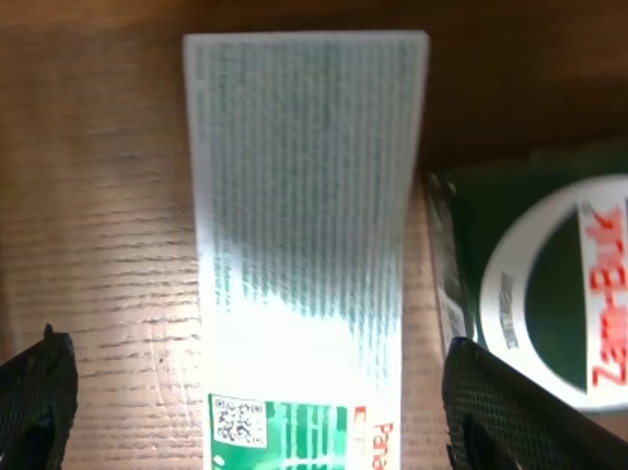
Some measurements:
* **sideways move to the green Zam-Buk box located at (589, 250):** Right by 0.073 m.
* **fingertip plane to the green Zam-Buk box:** 0.021 m.
